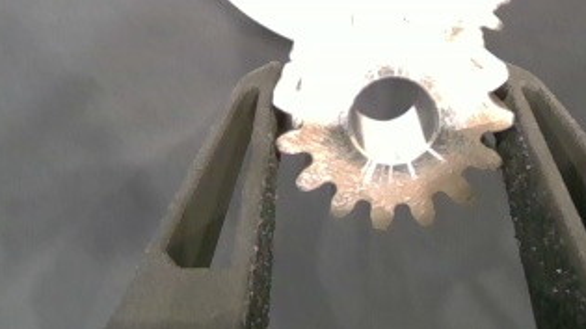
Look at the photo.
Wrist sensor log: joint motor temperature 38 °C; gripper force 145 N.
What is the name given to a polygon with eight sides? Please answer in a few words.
An octagon
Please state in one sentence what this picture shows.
The picture shows a toothed gear with a round central hole positioned between the two fingers of a gripper.
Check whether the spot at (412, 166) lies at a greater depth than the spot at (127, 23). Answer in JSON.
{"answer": false}
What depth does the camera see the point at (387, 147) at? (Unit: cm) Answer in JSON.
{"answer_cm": 10.9}
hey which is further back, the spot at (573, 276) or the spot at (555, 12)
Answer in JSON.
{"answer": "spot at (555, 12)"}
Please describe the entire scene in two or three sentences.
Two dark gripper fingers with elongated openings extend into view from the left and right, with a metallic-looking toothed gear between their tips. Strong light overexposes the upper part of the gear and the bright white area behind it. The background is a plain, blurry grey surface.
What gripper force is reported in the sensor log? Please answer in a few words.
145 N
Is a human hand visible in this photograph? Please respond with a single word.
No
